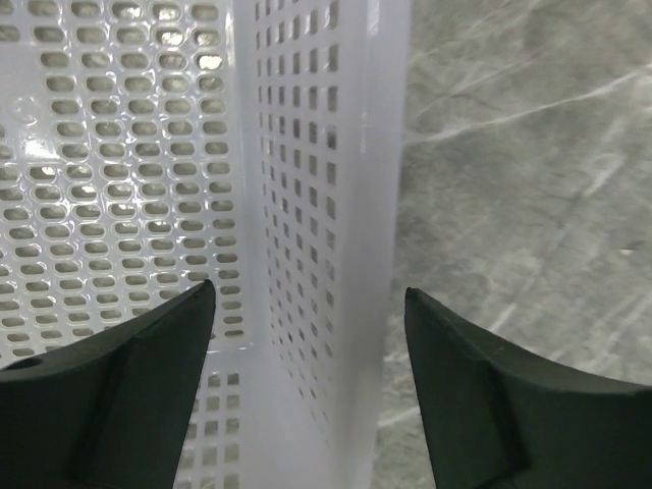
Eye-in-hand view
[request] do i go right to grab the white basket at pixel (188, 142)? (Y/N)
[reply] N
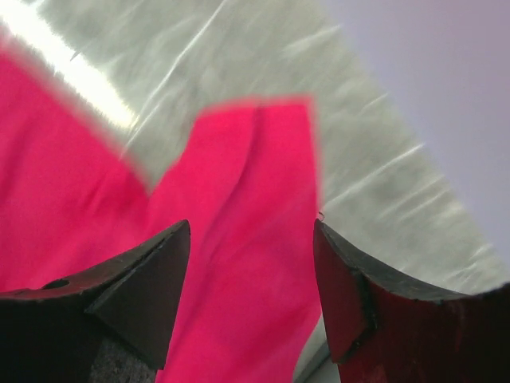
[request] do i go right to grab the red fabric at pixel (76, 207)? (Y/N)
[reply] N
